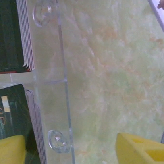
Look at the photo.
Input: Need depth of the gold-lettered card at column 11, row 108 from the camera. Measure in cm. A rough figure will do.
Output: Close to 9cm.
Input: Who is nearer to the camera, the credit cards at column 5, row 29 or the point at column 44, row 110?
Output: The credit cards at column 5, row 29 is the nearer one.
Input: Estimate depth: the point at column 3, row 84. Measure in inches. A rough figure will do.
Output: Looks like 7in.
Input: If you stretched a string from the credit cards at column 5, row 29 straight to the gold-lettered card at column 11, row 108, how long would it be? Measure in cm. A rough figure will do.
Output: Somewhere around 5cm.
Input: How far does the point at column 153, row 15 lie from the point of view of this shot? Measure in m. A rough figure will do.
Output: Somewhere near 0.40m.
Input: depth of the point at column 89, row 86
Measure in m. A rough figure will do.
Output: Roughly 0.26m from the viewpoint.
